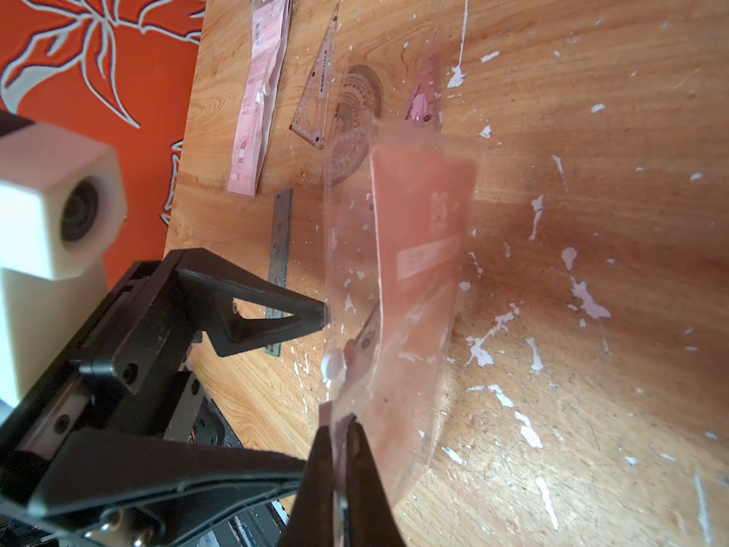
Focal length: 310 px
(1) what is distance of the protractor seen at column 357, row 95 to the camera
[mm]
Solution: Somewhere near 257 mm.
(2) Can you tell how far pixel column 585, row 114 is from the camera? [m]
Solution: Around 0.155 m.
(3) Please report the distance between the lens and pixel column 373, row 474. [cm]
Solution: It's roughly 7.5 cm from the lens.
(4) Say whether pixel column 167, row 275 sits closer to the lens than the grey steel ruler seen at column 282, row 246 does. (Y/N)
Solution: Y
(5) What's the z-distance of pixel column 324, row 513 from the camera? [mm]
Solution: Roughly 64 mm from the viewpoint.
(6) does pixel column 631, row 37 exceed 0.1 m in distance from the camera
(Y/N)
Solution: Y
